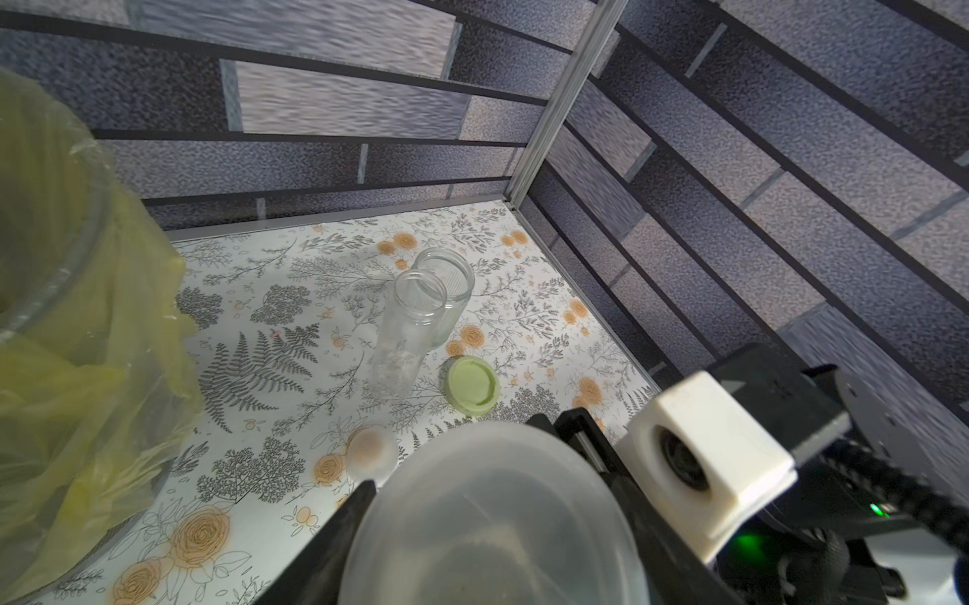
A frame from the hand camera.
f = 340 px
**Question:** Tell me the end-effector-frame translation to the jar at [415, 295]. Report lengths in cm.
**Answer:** The hand-frame displacement from the fingertips to the jar at [415, 295] is 7.0 centimetres to the left, 5.3 centimetres down and 22.6 centimetres forward.

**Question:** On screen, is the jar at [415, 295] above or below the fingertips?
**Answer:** In the frame, the jar at [415, 295] is above the fingertips.

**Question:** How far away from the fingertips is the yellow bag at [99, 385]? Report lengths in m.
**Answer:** Close to 0.172 metres.

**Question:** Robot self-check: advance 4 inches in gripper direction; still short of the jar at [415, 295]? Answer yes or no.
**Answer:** Yes.

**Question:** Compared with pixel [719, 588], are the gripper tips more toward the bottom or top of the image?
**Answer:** The gripper tips are nearer the top of the image than pixel [719, 588].

